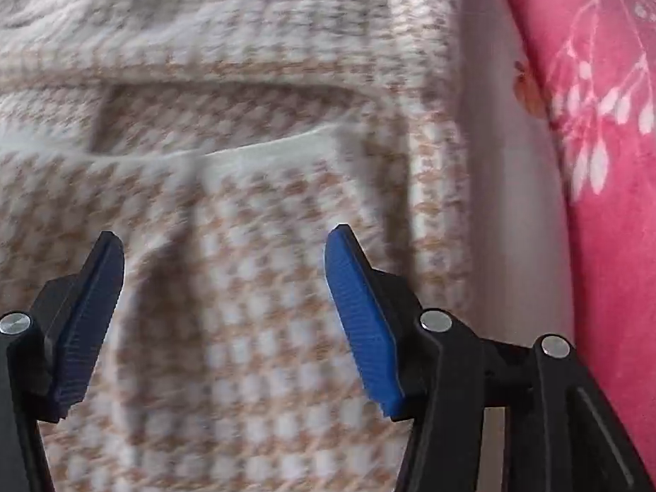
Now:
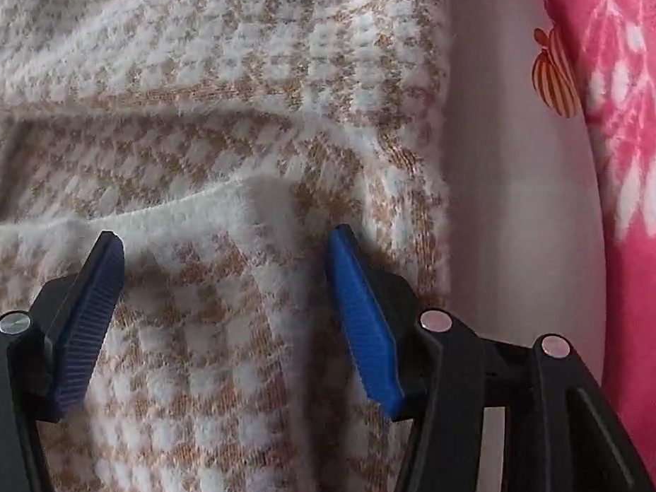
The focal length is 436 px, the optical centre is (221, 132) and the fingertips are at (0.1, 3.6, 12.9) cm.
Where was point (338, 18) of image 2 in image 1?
[387, 37]
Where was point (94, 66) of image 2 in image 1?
[212, 42]
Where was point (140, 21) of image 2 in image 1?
[240, 19]
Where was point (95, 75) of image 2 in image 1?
[216, 48]
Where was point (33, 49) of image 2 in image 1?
[137, 28]
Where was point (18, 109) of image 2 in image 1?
[131, 69]
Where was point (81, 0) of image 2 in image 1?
out of view
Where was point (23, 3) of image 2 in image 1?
out of view
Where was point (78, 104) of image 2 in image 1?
[198, 69]
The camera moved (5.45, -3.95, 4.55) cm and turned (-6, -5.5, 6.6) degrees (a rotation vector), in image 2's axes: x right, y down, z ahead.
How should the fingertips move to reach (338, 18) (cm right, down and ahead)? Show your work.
Match in image 1: (387, 37)
Lens distortion: too large to triangulate
Depth ~ 14.3 cm
Right of the camera ~ 4.0 cm
Down from the camera ~ -3.9 cm
Offset = (right, down, depth) - fingertips = (4.0, -3.9, 14.3) - (0.1, 3.6, 12.9) = (3.9, -7.5, 1.4) cm
Would the fingertips close on that exact spot? no
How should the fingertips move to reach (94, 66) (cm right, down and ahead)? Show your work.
Match in image 1: (212, 42)
Lens distortion: small
Corrected for the turn = (212, 42) rotated by (6, 5.5, -6.6) degrees = (241, -8)
Shift in x = 241 - 94 = 147 px
Pixels from centre = 241 - 221 = 20 px
Depth = (focal length * move right - pixels from centre * move ahead) / shift = (436 * 5.45 - 20 * 4.55) / 147 = (2376.2 - 91) / 147 = 2285.2 / 147 = 15.5 cm
Right of the camera ~ -4.7 cm
Down from the camera ~ -2.5 cm
Offset = (right, down, depth) - fingertips = (-4.7, -2.5, 15.5) - (0.1, 3.6, 12.9) = (-4.8, -6.1, 2.6) cm
Would the fingertips close on that exact spot? no
